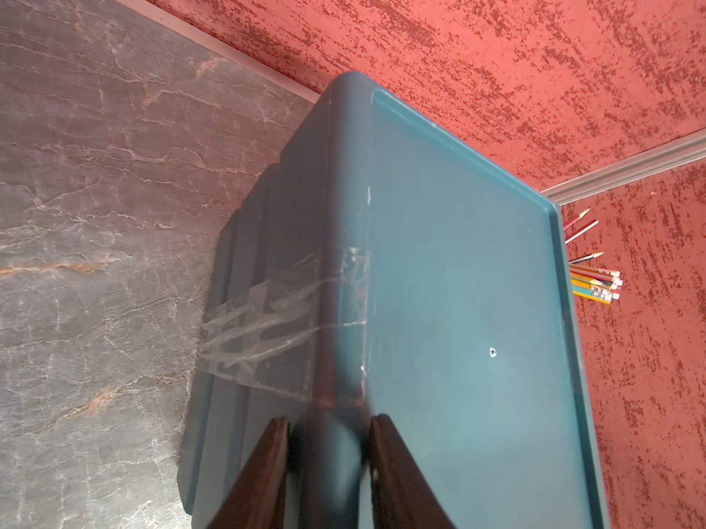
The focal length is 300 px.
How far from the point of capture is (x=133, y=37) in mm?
280

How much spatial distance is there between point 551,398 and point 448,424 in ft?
0.294

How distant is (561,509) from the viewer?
15.8cm

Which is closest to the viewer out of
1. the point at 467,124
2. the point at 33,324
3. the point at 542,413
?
the point at 542,413

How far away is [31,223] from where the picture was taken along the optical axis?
210 millimetres

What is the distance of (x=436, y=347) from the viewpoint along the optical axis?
12.6 cm

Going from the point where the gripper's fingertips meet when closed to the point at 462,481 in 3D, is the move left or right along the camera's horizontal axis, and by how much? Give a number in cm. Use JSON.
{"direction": "right", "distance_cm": 5.0}

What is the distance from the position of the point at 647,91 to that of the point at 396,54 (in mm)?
370

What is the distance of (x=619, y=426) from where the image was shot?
584 millimetres

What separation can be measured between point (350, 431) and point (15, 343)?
0.869 feet

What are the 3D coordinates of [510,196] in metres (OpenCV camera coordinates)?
(0.097, -0.039, 0.193)

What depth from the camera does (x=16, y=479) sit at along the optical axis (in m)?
0.183

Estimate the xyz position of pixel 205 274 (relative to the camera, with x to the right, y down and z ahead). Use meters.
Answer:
(-0.144, 0.009, 0.279)

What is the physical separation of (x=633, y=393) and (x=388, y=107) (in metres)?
0.711

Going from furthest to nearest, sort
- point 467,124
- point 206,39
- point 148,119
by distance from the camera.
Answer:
point 467,124 > point 206,39 > point 148,119

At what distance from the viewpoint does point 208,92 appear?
1.039ft

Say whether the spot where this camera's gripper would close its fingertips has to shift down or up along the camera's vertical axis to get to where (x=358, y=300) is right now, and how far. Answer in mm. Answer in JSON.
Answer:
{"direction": "up", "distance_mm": 39}

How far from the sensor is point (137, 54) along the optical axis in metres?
0.279

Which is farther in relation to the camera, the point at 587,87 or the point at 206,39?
the point at 587,87

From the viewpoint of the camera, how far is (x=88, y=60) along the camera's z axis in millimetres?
253

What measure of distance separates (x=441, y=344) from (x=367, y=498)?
2.44 inches

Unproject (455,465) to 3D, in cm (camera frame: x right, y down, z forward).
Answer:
(3.9, 7.3, 11.9)

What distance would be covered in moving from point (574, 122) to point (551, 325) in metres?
0.474

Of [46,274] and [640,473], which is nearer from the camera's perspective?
[46,274]

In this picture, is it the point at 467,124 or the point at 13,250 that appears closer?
the point at 13,250

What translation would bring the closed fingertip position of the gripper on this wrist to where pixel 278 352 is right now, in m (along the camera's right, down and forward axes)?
(-0.021, -0.018, 0.018)

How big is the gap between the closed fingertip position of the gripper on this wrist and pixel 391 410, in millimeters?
22
